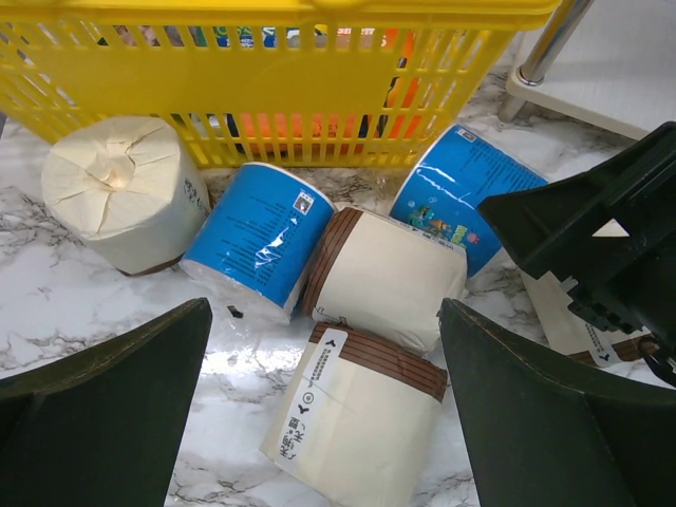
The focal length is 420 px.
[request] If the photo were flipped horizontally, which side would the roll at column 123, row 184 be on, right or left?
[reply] right
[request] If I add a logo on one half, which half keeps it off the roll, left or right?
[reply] right
